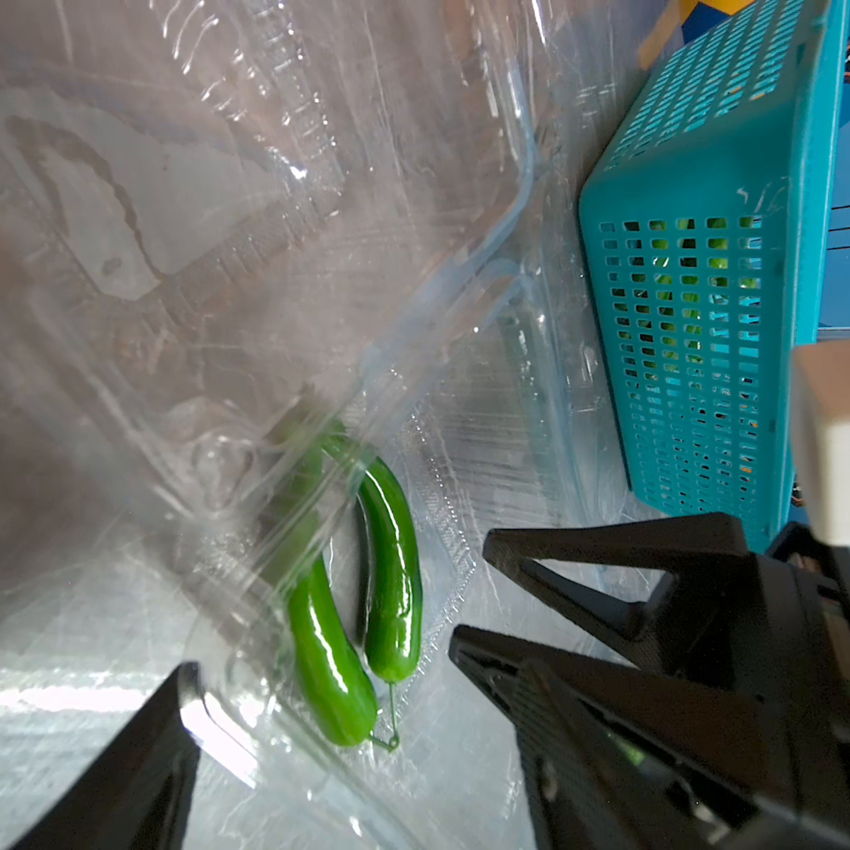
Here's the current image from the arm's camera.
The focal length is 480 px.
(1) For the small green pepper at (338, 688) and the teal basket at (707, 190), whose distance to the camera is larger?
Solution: teal basket
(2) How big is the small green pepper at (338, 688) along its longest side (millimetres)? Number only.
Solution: 56
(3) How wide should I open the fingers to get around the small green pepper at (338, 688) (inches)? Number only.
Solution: 0.7
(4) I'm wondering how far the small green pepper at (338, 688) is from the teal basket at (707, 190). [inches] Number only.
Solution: 10.4
